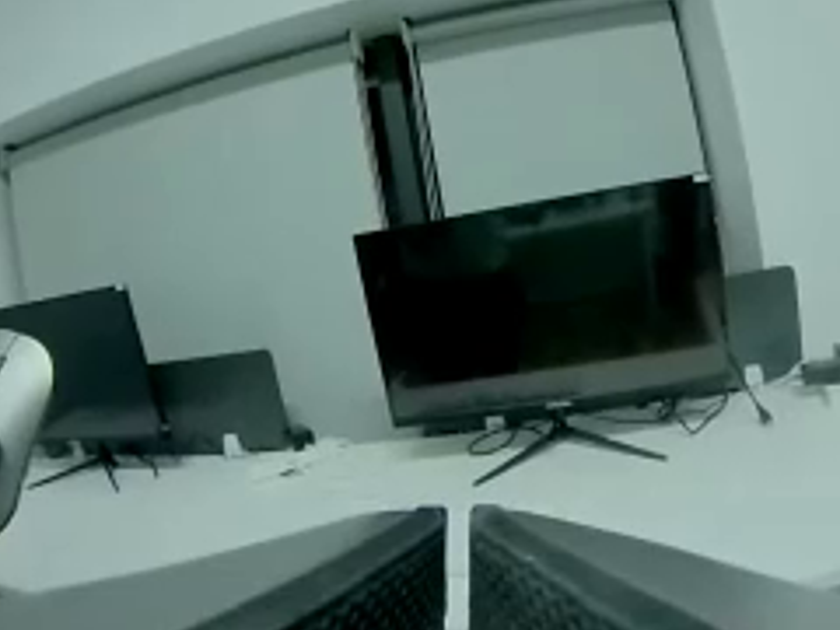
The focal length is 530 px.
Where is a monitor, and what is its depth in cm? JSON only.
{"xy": [589, 302], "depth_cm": 87.3}
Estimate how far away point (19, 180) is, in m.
1.434
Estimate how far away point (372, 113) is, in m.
1.363
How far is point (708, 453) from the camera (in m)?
0.816
